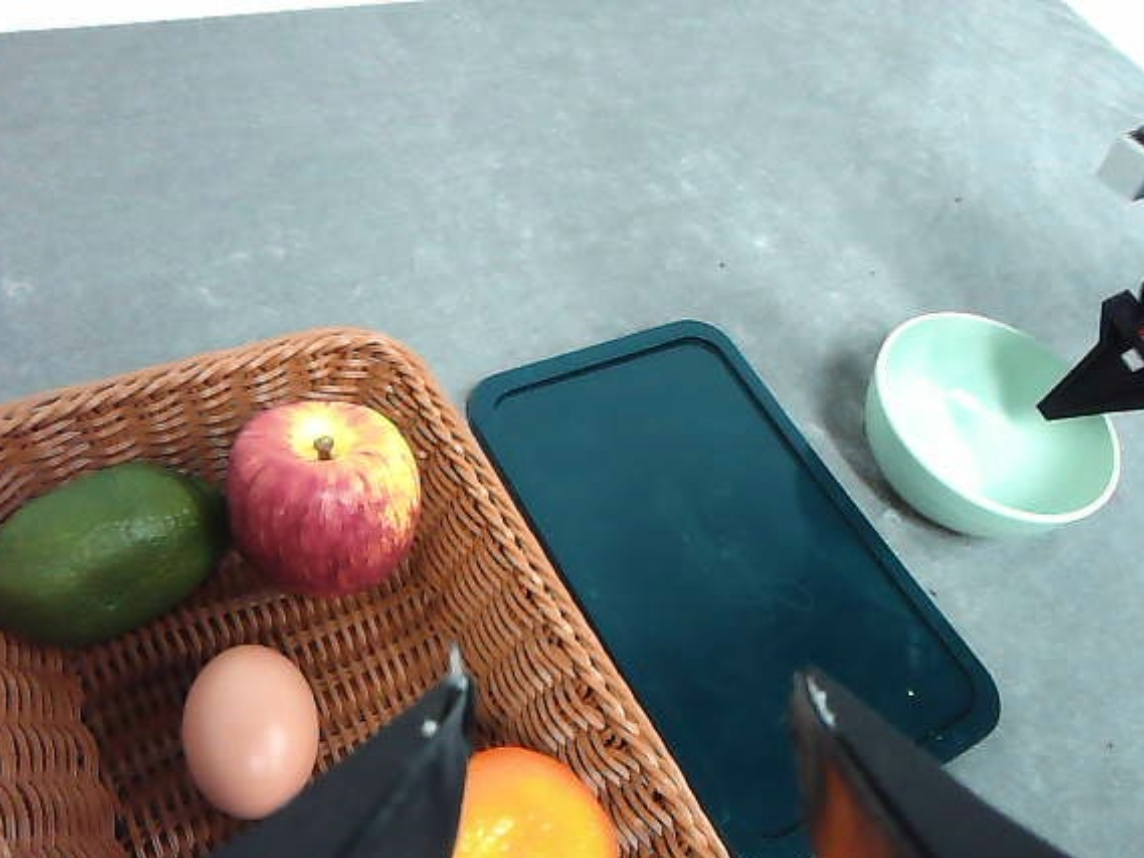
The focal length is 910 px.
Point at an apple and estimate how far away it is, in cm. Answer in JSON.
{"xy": [322, 495], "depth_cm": 32.9}
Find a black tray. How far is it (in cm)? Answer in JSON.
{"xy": [738, 543], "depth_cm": 45.7}
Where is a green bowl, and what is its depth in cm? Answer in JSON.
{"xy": [990, 431], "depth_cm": 55.1}
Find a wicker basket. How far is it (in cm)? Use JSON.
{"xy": [497, 603], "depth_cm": 36.3}
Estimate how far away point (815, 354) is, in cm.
55.5
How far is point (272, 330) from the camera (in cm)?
46.3
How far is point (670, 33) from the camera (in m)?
0.73
